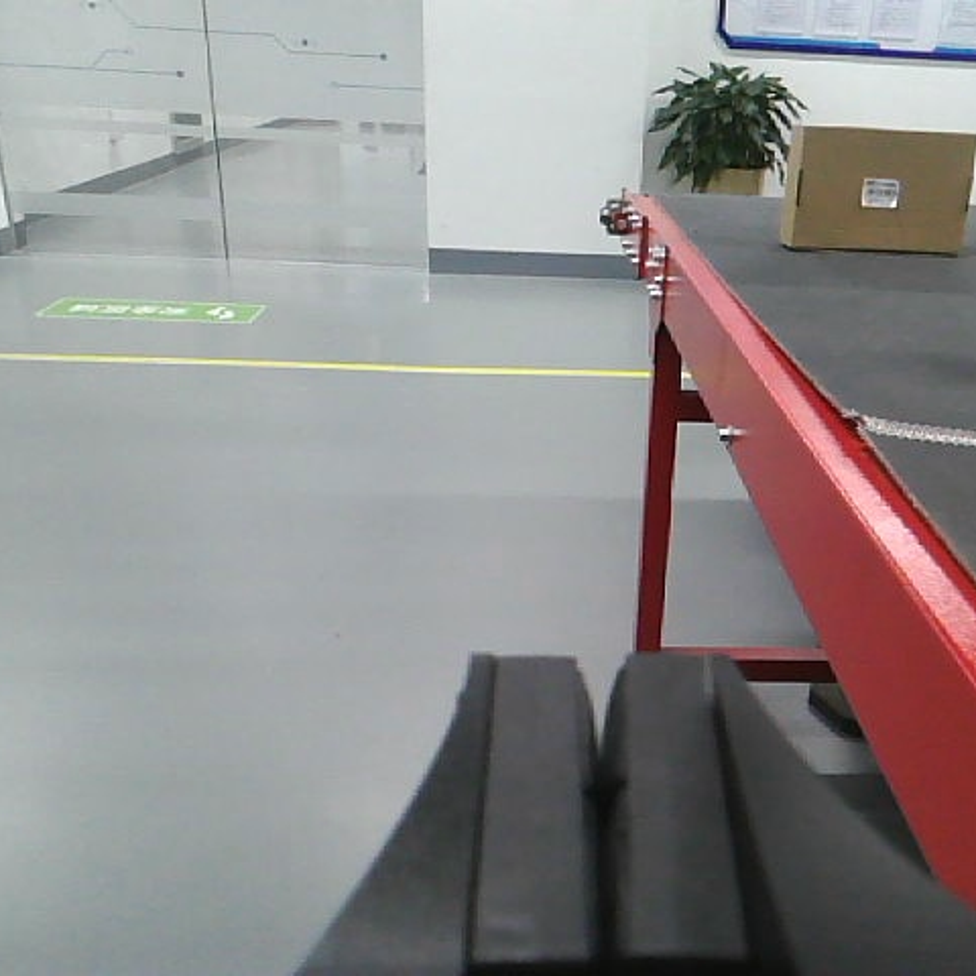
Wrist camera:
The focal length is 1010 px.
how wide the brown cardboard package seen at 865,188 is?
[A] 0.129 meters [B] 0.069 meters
[A] 0.129 meters
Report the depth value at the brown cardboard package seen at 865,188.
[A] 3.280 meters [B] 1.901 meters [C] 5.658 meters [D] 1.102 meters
[D] 1.102 meters
